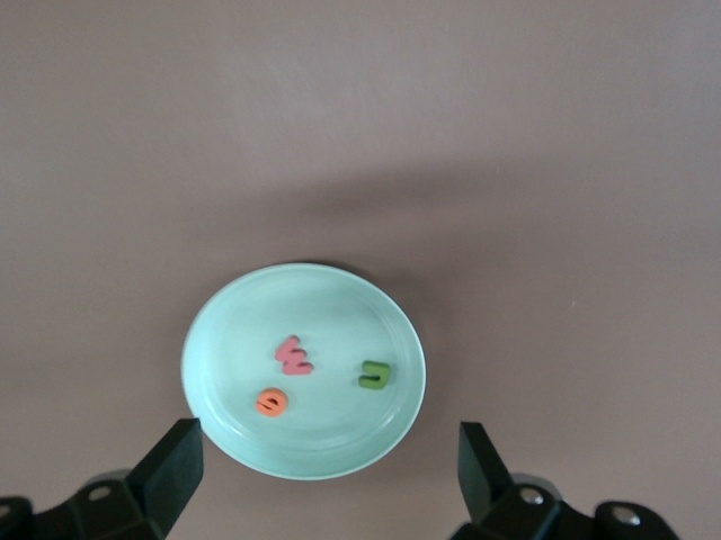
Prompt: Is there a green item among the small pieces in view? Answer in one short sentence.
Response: Yes, one of the small pieces is green.

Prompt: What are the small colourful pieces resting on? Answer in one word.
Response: Plate

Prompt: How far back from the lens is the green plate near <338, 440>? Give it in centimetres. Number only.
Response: 39.3

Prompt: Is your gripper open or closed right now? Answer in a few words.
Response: It is open.

